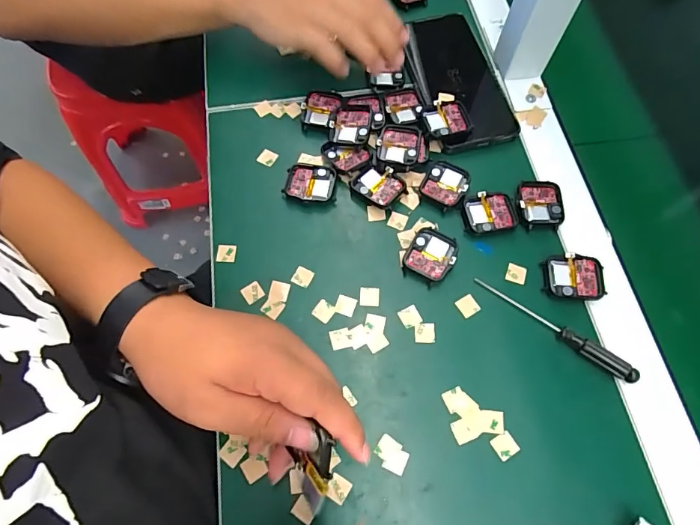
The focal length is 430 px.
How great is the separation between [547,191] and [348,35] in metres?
0.220

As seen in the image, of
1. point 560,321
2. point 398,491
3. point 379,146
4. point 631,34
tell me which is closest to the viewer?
point 398,491

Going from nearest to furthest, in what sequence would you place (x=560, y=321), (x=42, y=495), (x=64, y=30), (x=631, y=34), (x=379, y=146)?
1. (x=42, y=495)
2. (x=560, y=321)
3. (x=379, y=146)
4. (x=64, y=30)
5. (x=631, y=34)

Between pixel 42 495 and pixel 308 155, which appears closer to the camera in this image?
pixel 42 495

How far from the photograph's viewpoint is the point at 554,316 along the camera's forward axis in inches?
13.27

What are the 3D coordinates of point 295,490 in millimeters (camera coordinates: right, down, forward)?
(-38, 157, 294)

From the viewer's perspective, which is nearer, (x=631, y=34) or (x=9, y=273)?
(x=9, y=273)

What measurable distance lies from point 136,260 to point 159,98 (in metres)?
0.588

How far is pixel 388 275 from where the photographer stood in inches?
13.99

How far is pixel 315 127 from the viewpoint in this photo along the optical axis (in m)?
0.408

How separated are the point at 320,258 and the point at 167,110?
0.712 metres

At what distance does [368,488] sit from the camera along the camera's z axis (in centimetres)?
29.5

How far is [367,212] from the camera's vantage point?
380 mm

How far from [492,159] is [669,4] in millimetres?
1253

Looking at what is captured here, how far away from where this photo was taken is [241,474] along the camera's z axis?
29.8 centimetres

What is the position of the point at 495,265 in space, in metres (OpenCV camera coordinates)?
(0.121, 0.002, 0.357)

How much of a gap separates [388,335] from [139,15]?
0.375 meters

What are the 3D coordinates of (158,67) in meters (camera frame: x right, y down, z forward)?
(-0.308, -0.313, 0.685)

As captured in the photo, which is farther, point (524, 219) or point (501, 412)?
point (524, 219)

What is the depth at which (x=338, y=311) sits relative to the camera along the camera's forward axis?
1.127 feet

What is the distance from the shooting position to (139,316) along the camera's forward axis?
0.851 feet

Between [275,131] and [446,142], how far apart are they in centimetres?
16.5

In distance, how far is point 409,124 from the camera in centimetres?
40.3
